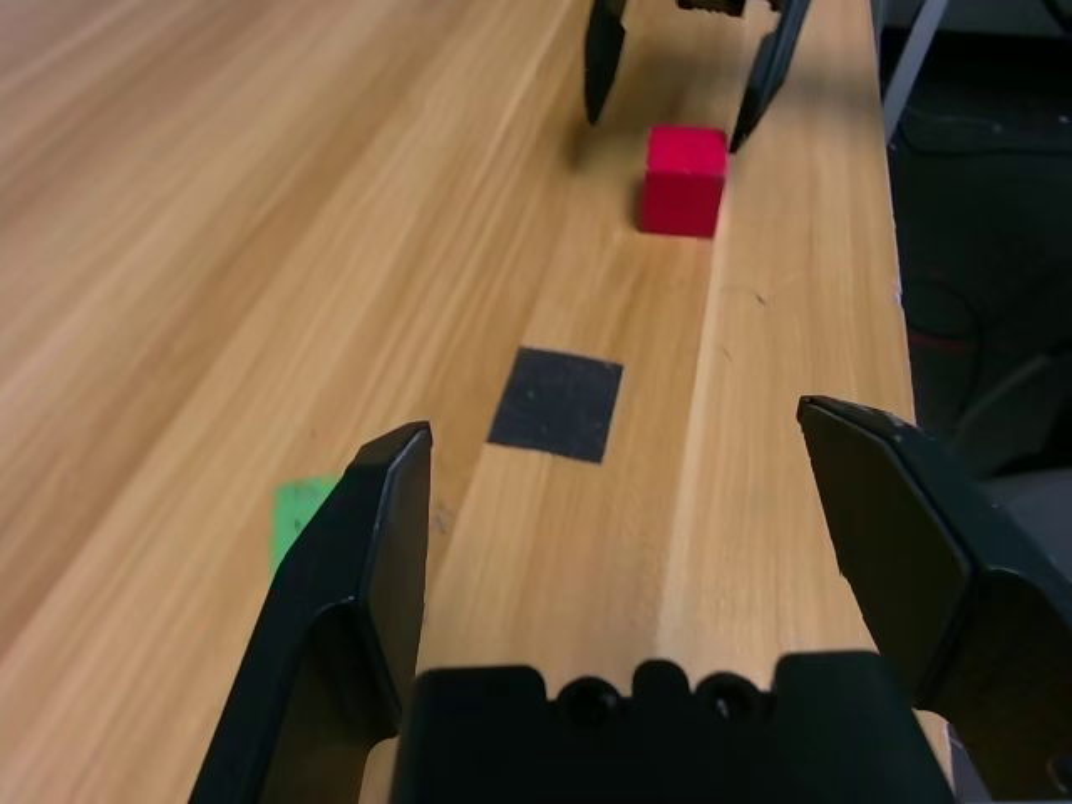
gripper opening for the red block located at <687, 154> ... 1.5 in
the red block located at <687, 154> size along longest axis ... 2.1 in
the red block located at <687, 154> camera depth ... 12.9 in
